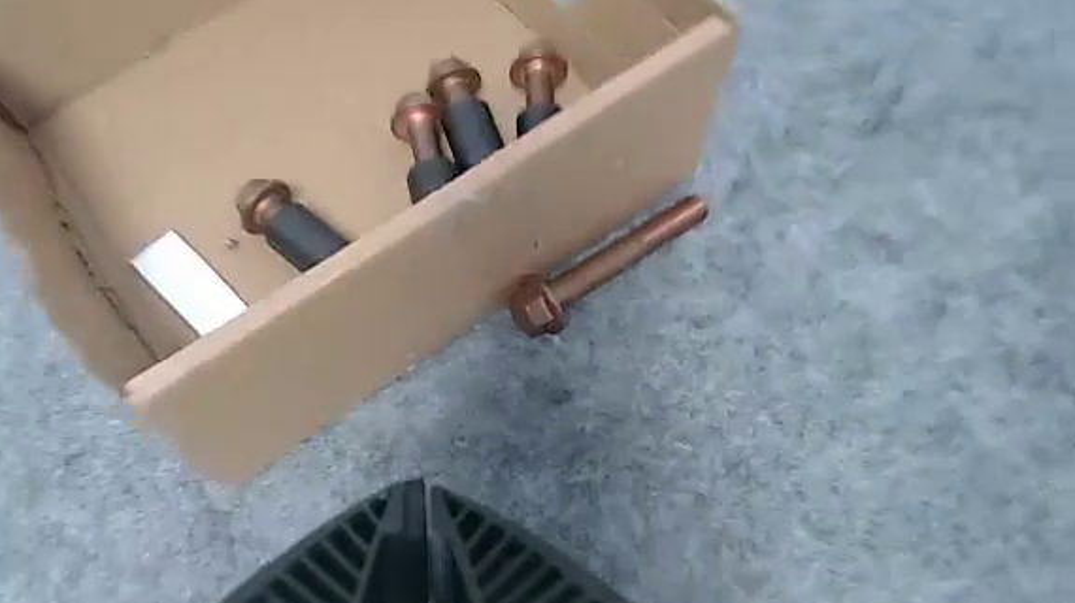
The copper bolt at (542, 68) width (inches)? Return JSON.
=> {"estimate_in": 0.8}
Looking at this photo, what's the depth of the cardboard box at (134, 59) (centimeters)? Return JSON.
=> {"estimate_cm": 33.9}
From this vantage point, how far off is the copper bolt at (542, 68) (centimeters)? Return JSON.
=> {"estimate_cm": 30.4}
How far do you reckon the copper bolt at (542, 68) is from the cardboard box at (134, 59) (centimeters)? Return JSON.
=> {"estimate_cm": 16.4}
